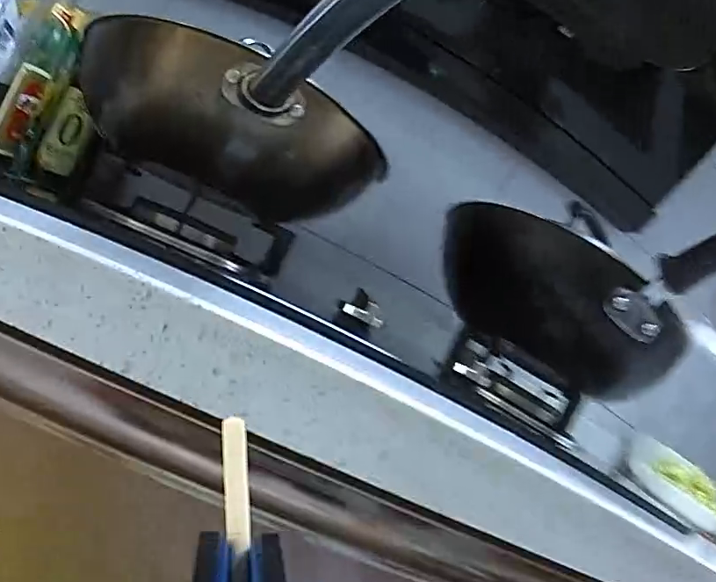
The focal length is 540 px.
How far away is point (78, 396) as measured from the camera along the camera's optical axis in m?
0.216

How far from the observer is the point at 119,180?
536mm

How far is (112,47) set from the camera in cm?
38.8

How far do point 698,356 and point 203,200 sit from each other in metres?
1.049

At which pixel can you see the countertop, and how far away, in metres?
[108, 289], 0.210 metres

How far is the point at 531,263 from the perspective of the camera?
0.501 meters

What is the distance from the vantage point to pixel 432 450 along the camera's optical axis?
9.80 inches

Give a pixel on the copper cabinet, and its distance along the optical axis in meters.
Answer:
(3, 500), 0.211 meters

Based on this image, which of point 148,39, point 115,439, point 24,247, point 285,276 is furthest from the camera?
point 285,276

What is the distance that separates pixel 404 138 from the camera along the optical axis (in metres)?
0.834

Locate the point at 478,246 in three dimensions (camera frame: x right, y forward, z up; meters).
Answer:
(0.124, 0.547, 0.048)

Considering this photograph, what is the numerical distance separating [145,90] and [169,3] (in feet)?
1.505

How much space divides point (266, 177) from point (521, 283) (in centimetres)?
25.9

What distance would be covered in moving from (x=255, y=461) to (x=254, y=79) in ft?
0.853

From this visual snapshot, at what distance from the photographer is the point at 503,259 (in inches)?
20.57

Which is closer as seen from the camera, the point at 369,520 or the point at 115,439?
the point at 115,439

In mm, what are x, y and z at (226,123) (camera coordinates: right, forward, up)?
(-97, 404, 135)

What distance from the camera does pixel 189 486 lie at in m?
0.231

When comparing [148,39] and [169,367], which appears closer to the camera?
[169,367]
